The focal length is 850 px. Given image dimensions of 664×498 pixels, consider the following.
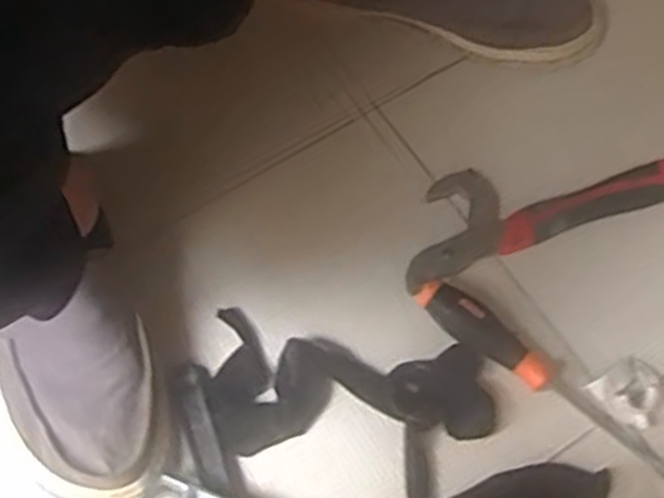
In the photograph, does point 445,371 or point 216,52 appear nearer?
point 445,371

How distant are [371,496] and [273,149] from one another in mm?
281

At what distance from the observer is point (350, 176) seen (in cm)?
67.4

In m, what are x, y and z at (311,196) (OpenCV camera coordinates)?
(-0.016, -0.041, 0.667)

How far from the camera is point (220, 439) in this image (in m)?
0.572

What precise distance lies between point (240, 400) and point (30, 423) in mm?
135

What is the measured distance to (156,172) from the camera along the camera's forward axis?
2.135 ft

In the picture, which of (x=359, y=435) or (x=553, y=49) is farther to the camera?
(x=553, y=49)

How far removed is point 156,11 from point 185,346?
0.233 m

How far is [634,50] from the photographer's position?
2.281 ft

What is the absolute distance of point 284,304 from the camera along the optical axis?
2.040ft

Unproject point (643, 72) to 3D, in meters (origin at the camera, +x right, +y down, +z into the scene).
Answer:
(0.256, -0.145, 0.688)

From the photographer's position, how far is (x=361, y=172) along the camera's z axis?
67.4 centimetres

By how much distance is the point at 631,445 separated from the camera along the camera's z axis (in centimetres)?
55.1

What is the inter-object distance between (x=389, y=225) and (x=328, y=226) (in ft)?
0.153

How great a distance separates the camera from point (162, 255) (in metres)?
0.628

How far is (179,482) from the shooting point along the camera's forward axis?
0.546 metres

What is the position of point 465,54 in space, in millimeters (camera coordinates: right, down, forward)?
(110, -160, 697)

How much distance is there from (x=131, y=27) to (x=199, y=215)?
0.614 feet

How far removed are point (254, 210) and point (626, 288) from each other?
284mm

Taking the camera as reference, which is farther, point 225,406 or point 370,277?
point 370,277
